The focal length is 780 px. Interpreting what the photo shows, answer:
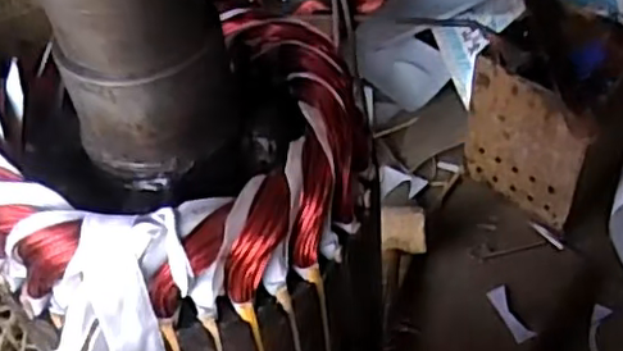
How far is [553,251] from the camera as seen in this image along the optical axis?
3.609ft

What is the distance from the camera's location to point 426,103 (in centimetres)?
125.8

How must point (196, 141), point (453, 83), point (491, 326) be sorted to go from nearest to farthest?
1. point (196, 141)
2. point (491, 326)
3. point (453, 83)

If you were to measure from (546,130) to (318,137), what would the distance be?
0.695m

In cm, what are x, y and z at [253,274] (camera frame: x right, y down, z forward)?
(-3.0, 5.1, 40.2)

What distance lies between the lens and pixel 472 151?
1162 mm

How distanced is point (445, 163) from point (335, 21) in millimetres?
296

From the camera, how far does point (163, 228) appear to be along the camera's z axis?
378mm

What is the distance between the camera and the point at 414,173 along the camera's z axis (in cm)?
122.4

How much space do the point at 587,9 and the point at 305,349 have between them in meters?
0.880

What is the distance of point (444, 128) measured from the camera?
4.090 feet

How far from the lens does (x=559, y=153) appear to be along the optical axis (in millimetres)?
1047

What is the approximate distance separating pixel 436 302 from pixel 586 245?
0.238 metres

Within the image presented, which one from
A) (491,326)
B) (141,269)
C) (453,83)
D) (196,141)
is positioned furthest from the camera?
(453,83)

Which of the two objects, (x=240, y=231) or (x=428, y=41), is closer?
(x=240, y=231)

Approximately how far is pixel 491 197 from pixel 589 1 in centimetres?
32.2

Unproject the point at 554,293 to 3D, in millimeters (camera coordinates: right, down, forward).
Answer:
(336, 164, 1058)

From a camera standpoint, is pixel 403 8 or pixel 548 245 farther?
pixel 403 8

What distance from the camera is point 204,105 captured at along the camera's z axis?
40.8 cm

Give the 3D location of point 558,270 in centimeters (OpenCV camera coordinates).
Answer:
(34.8, 13.4, 108.1)

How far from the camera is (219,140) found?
1.404ft

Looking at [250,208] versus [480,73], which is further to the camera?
[480,73]
